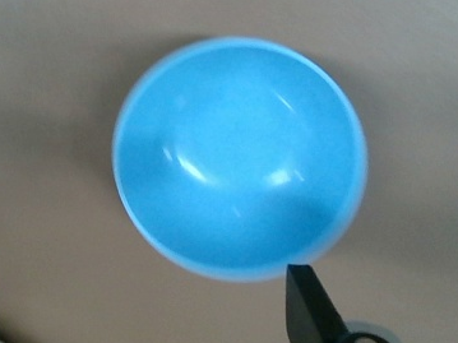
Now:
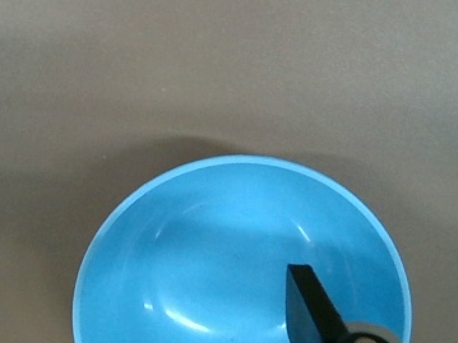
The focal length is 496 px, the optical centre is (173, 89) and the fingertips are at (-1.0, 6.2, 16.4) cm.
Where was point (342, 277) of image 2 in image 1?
[316, 144]
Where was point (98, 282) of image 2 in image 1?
[132, 137]
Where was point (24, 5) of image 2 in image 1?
out of view
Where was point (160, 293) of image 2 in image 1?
[177, 149]
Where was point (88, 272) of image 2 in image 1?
[124, 128]
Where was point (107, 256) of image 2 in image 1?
[139, 114]
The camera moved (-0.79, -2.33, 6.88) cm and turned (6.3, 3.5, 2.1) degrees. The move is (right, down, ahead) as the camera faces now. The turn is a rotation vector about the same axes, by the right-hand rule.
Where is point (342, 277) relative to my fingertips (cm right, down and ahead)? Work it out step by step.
In image 1: (316, 144)
Lens distortion: small
Corrected for the turn = (316, 144) rotated by (-6.3, -3.5, -2.1) degrees = (289, 194)
Parallax in y = 194 - 277 = -83 px
Pixels from centre = 194 - 89 = 105 px
Depth = (focal length * move down - pixels from centre * move ahead) / parallax = (496 * (-2.33) - 105 * 6.88) / (-83) = (-1155.68 - 722.4) / (-83) = -1878.08 / (-83) = 22.6 cm
Right of the camera = (x - centre x) * depth / focal length = (342 - 173) * 22.6 / 496 = 7.7 cm
Down from the camera = (y - centre y) * depth / focal length = (277 - 89) * 22.6 / 496 = 8.6 cm
Offset = (right, down, depth) - fingertips = (7.7, 8.6, 22.6) - (-1.0, 6.2, 16.4) = (8.7, 2.4, 6.2) cm
Between the fingers? no
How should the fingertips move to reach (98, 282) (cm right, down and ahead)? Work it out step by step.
In image 1: (132, 137)
Lens distortion: small
Corrected for the turn = (132, 137) rotated by (-6.3, -3.5, -2.1) degrees = (103, 195)
Parallax in y = 195 - 282 = -87 px
Pixels from centre = 195 - 89 = 106 px
Depth = (focal length * move down - pixels from centre * move ahead) / parallax = (496 * (-2.33) - 106 * 6.88) / (-87) = (-1155.68 - 729.28) / (-87) = -1884.96 / (-87) = 21.7 cm
Right of the camera = (x - centre x) * depth / focal length = (98 - 173) * 21.7 / 496 = -3.3 cm
Down from the camera = (y - centre y) * depth / focal length = (282 - 89) * 21.7 / 496 = 8.4 cm
Offset = (right, down, depth) - fingertips = (-3.3, 8.4, 21.7) - (-1.0, 6.2, 16.4) = (-2.3, 2.2, 5.3) cm
Between the fingers? no
